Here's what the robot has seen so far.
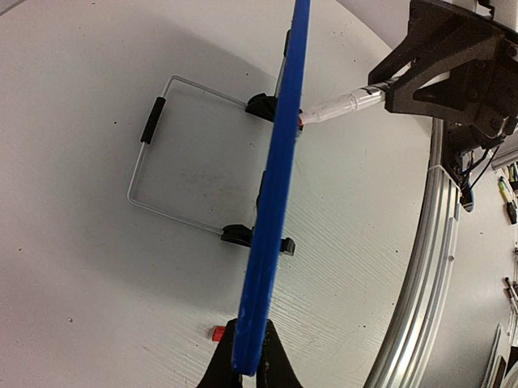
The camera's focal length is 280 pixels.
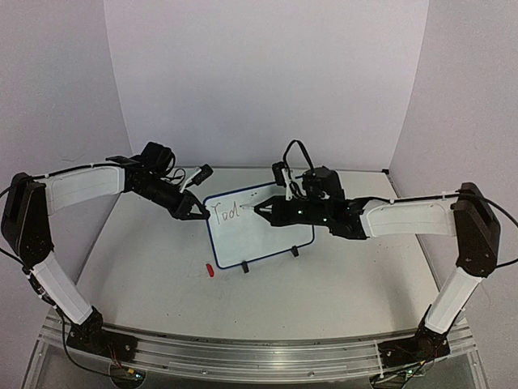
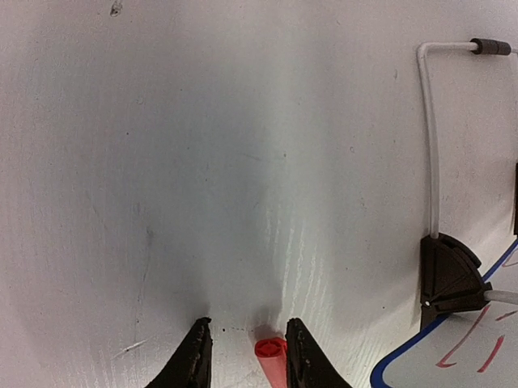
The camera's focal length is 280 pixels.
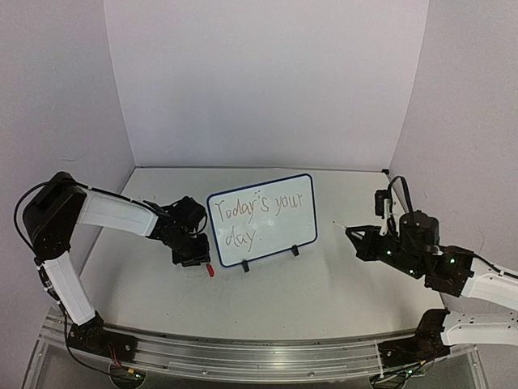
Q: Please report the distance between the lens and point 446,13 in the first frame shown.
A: approximately 11.7 cm
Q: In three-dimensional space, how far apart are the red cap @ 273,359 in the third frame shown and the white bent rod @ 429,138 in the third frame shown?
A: approximately 12.3 cm
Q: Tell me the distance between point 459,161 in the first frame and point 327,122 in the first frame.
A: approximately 36.7 cm
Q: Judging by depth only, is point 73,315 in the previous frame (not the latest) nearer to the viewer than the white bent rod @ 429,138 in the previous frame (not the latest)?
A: yes
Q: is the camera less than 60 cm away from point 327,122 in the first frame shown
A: yes
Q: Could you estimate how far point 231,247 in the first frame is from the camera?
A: approximately 26.8 cm
